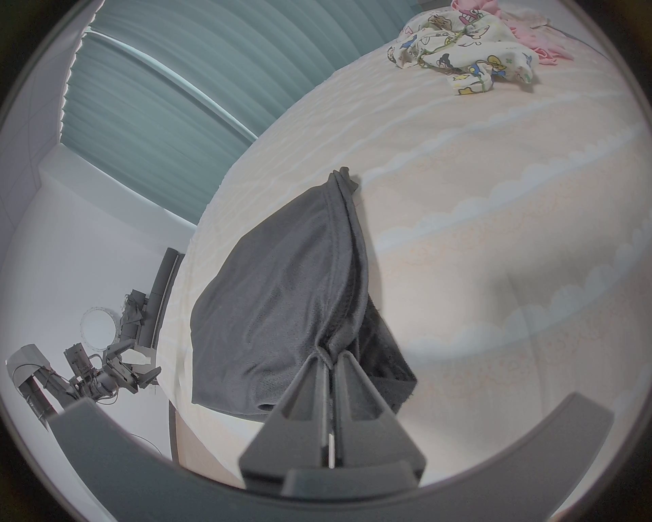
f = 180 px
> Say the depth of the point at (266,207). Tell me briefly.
About 29.0 centimeters from the camera.
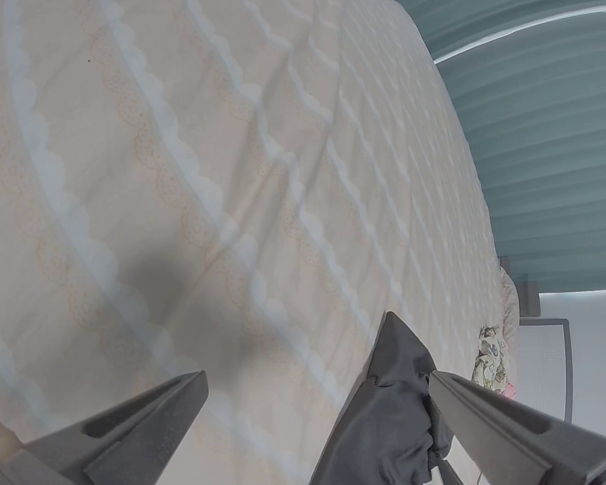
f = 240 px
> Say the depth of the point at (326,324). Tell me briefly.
About 20.4 centimeters from the camera.
